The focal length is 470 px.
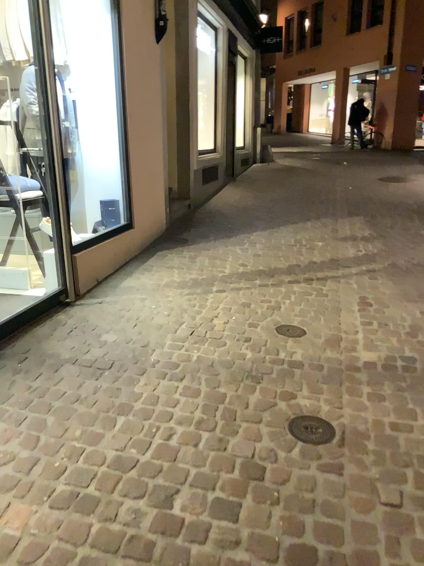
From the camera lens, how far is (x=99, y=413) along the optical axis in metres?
2.11

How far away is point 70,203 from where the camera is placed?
447 cm

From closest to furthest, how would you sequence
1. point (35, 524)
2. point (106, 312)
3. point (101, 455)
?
point (35, 524)
point (101, 455)
point (106, 312)

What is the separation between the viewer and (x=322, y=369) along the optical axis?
2523 millimetres

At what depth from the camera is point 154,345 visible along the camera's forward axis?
2744 millimetres

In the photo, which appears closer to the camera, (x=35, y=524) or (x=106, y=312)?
(x=35, y=524)

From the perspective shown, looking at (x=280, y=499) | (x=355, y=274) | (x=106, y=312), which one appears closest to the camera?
(x=280, y=499)

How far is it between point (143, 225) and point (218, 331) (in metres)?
2.16

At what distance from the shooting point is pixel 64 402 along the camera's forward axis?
7.12 feet

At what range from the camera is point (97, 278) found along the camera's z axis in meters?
3.78

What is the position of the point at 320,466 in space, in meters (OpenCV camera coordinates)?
(0.43, 0.75, 1.84)

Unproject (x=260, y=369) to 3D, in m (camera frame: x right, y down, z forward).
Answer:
(0.27, 0.50, 2.52)

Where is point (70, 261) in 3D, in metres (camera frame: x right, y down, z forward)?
(-1.03, -0.12, 3.41)

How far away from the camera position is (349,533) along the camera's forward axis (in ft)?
5.09

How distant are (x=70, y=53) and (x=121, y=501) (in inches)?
153

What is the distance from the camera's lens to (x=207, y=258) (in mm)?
4395

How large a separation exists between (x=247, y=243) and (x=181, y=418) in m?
3.00

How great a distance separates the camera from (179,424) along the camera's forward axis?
6.76 feet

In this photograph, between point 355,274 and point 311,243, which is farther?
point 311,243

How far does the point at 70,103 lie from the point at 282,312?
2.79 meters

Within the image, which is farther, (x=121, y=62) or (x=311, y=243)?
(x=311, y=243)

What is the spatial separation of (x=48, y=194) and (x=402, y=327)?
2.51 meters

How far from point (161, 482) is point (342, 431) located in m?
0.82
